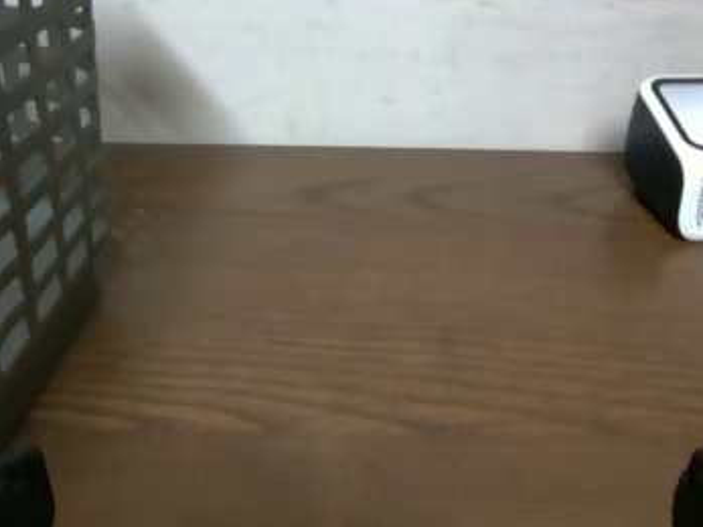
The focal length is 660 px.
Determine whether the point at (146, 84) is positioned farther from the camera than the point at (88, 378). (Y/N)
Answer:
Y
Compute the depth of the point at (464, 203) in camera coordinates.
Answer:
The camera is 52.8 cm from the point at (464, 203).
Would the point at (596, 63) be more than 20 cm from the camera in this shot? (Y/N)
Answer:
Y
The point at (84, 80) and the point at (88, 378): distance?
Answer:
Around 15.7 cm, point to point.
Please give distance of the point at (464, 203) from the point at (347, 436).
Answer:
Around 26.1 cm, point to point.
